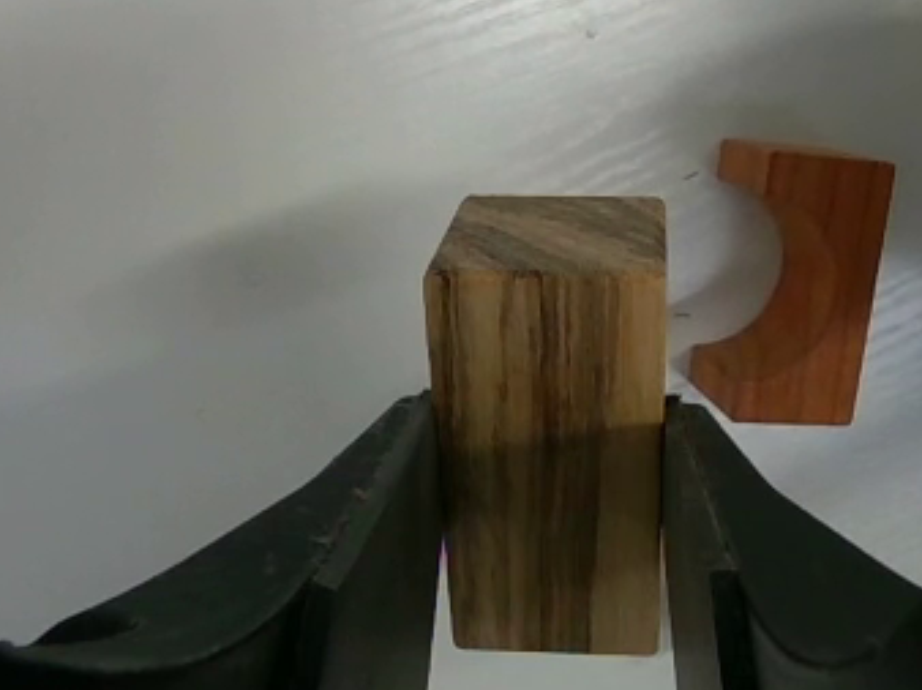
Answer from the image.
Find the true width of the streaky brown-and-tan wooden block. Round it.
0.03 m

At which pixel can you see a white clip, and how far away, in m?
can't see any white clip

